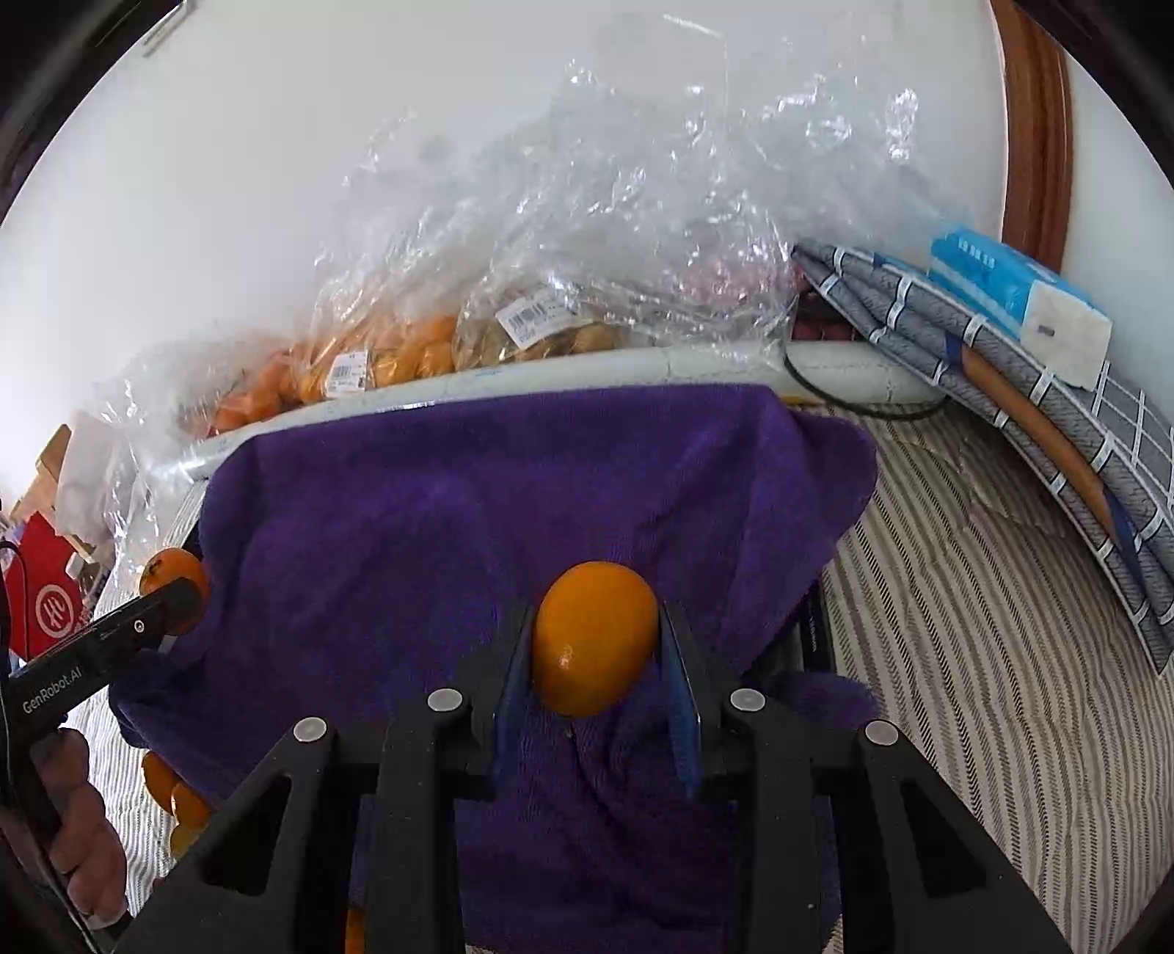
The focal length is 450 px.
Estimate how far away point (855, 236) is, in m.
0.168
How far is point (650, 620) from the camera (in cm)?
10.6
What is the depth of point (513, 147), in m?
0.246
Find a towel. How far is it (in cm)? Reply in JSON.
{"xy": [368, 548], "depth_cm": 20.0}
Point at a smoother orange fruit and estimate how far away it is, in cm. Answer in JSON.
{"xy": [596, 627], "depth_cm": 10.0}
